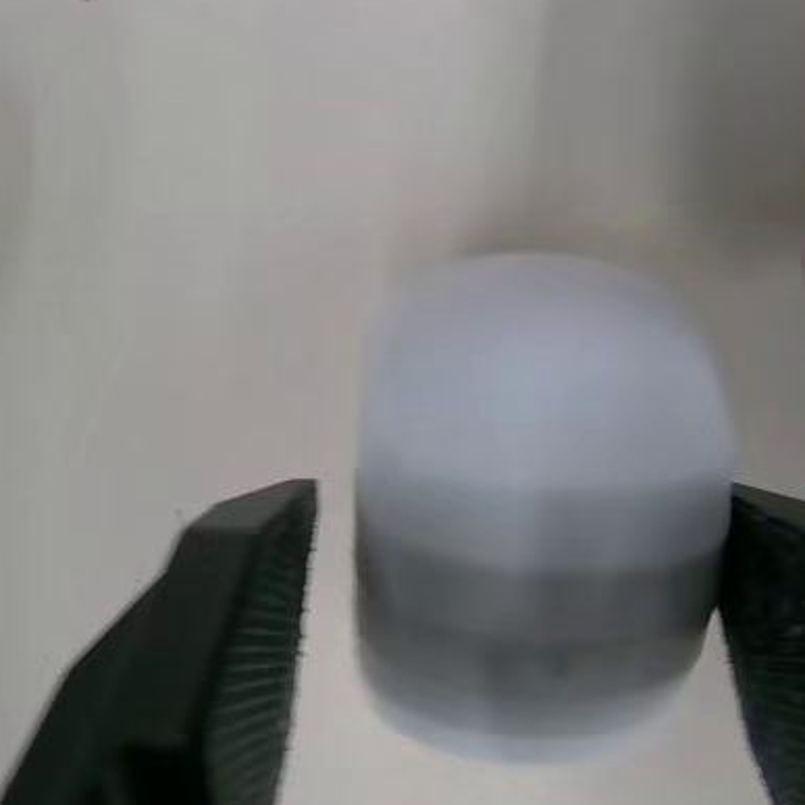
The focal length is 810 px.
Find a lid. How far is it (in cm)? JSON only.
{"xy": [537, 477], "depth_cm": 7.9}
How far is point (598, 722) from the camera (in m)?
0.08
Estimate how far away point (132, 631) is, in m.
0.07
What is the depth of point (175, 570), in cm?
7.3
